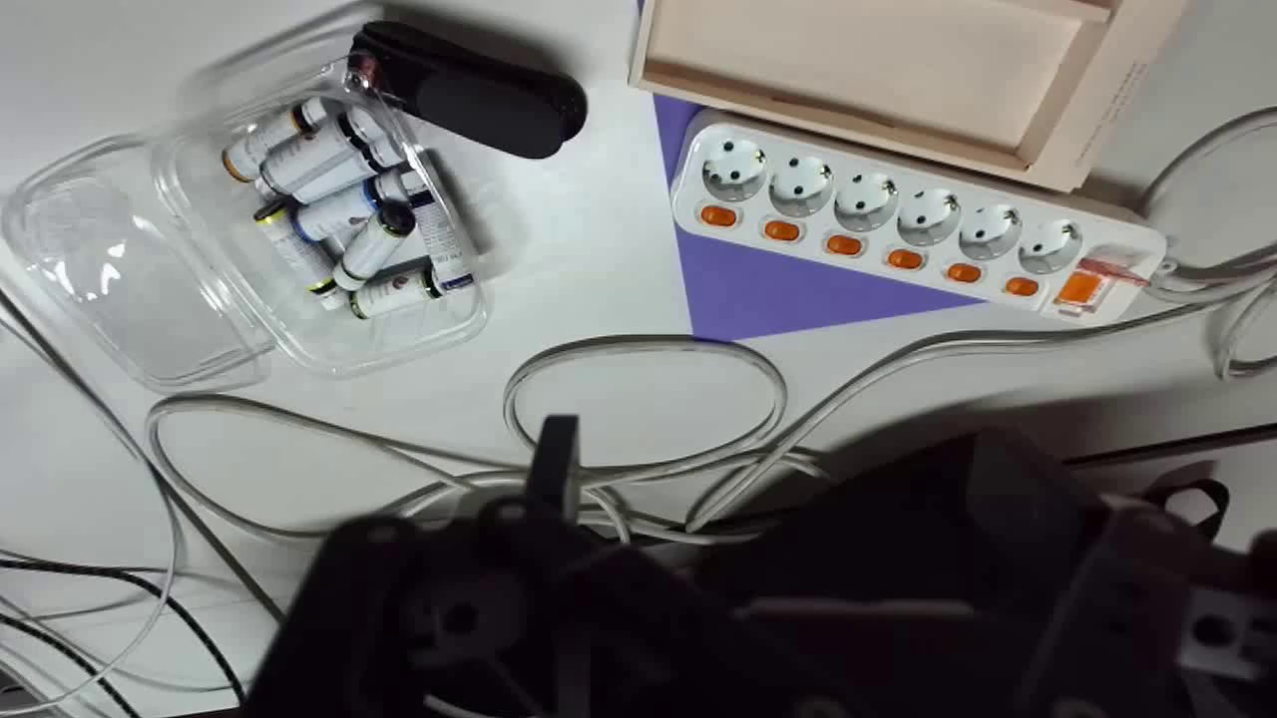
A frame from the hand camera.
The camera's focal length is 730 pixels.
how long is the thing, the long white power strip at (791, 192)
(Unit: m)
0.318
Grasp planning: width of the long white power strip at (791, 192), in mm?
77
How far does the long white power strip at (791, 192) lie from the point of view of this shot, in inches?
18.4
